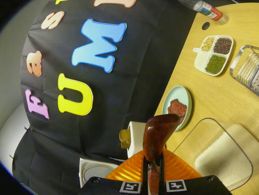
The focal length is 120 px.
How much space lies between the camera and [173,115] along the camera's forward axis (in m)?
0.092

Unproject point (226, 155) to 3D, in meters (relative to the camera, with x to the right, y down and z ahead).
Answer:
(0.219, 0.161, 0.171)

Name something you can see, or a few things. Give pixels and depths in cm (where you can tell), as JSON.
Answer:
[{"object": "white holder", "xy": [136, 138], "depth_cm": 47.9}, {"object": "bottle", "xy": [200, 6]}, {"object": "teal plate", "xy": [181, 93], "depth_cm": 46.7}, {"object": "wooden spoon", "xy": [156, 136], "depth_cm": 9.1}]

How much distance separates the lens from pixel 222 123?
0.741ft

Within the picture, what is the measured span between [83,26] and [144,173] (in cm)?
83.4

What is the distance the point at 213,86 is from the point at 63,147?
1378 millimetres

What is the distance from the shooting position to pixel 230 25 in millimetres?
201

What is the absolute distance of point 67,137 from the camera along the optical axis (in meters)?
1.005

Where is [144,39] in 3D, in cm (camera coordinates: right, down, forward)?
(7.5, -38.2, 60.4)

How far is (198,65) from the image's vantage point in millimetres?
377

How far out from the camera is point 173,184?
2.25 inches

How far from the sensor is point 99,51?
659mm

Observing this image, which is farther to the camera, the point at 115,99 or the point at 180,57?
the point at 115,99

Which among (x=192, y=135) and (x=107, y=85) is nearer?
(x=192, y=135)

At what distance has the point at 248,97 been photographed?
6.31 inches

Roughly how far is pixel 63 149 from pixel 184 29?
1.576 meters

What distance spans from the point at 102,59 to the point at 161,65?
0.369 meters

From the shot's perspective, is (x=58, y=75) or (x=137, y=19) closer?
(x=137, y=19)
